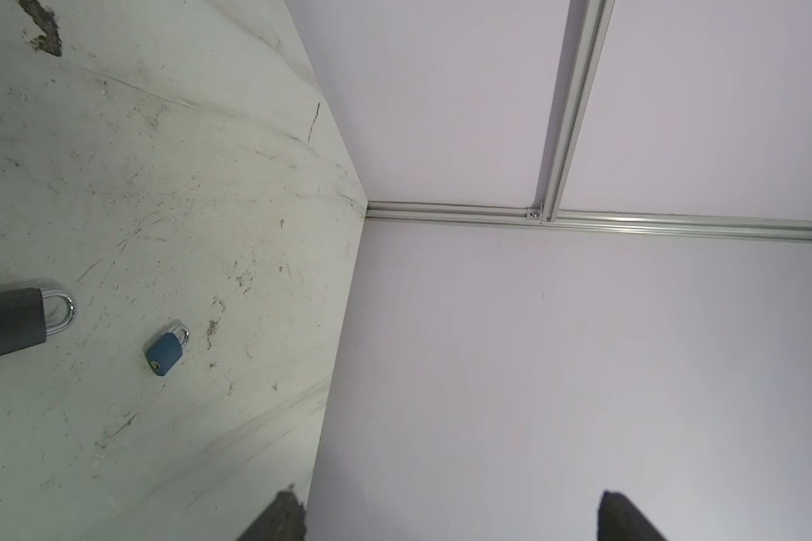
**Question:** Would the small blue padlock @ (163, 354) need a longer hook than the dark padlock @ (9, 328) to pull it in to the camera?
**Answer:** yes

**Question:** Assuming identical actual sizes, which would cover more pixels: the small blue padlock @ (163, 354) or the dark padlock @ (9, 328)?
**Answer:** the dark padlock

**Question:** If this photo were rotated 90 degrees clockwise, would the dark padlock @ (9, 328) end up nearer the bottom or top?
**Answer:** top

